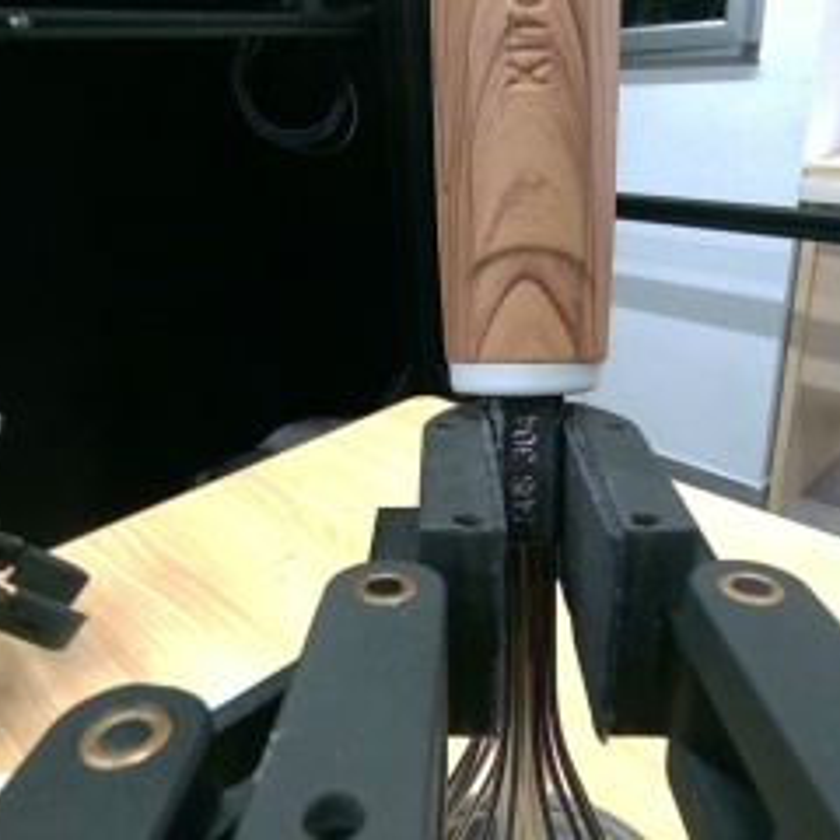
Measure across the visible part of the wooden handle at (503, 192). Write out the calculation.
Real size ~ 2.5 cm
Endpoints: (439, 192), (614, 192)
Size in pixels = 614 - 439 = 175 px
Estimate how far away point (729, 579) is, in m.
0.074
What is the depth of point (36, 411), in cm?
139.5
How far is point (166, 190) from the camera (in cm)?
144.5
